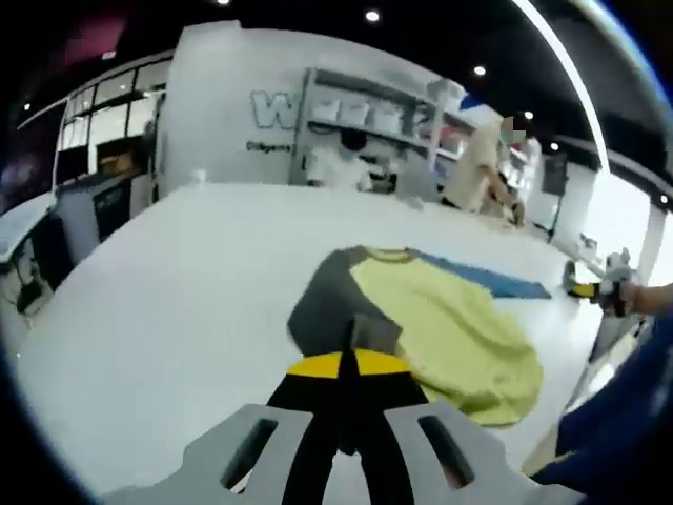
Pixel (427, 149) and the garment @ (442, 326) are 2.9 m apart.
The distance from the camera to pixel (366, 82) comes out to 1.9 m.
Comparing how far pixel (447, 96) and the garment @ (442, 326) are from the camera, the nearer is the garment @ (442, 326).
The camera sees pixel (434, 116) at a depth of 2.2 m.
Of pixel (274, 87) and pixel (501, 243), the one nearer the lens is pixel (501, 243).
